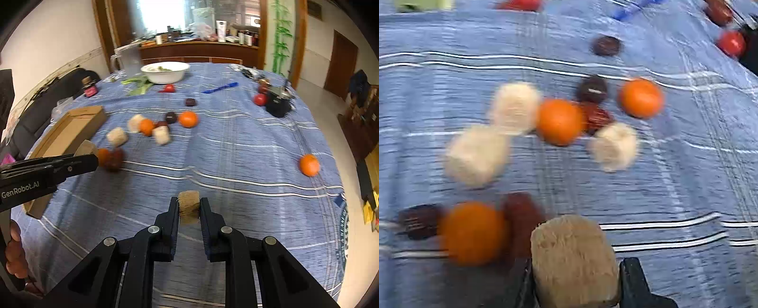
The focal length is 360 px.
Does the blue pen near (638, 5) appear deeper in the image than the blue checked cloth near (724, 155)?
yes

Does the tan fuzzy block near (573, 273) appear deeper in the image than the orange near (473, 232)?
no

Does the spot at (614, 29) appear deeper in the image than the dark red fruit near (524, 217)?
yes

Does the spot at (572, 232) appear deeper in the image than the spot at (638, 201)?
no

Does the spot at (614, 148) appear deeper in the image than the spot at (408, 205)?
yes

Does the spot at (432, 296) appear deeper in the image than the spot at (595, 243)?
yes

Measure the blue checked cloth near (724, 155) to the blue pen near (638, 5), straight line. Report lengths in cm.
22.5

